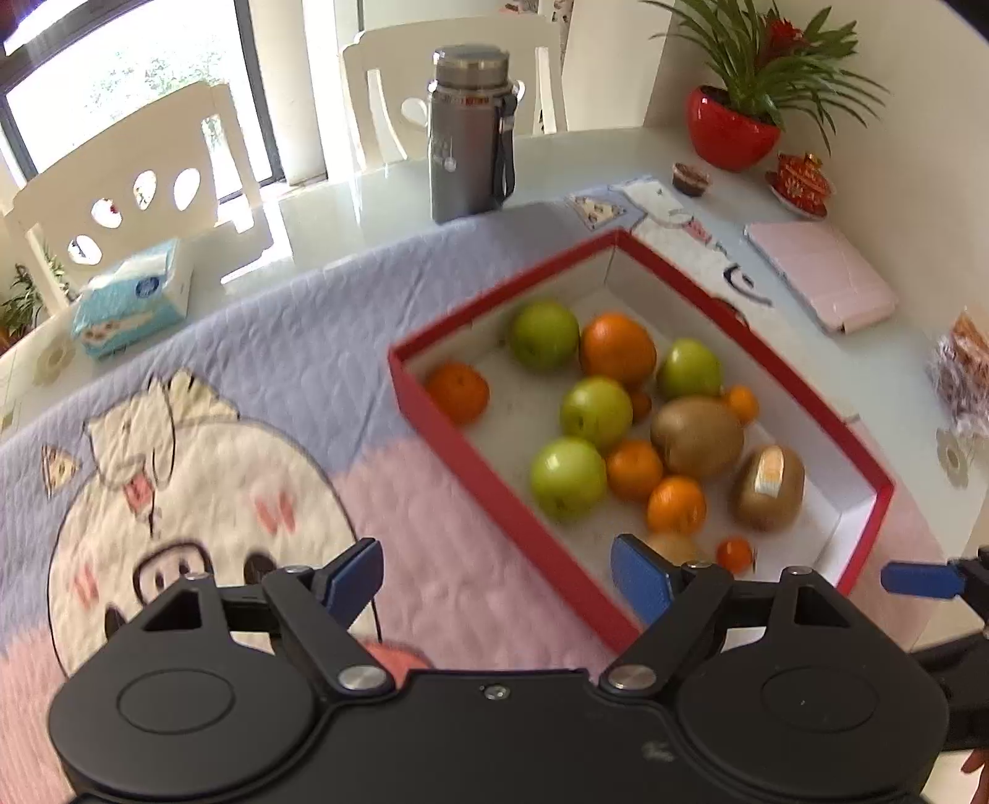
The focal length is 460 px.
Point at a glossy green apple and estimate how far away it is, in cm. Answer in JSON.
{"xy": [544, 333], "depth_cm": 30.1}
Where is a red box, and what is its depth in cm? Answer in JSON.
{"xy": [609, 272], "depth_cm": 36.9}
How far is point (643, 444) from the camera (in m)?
0.282
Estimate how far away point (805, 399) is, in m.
0.277
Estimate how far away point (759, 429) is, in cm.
32.4
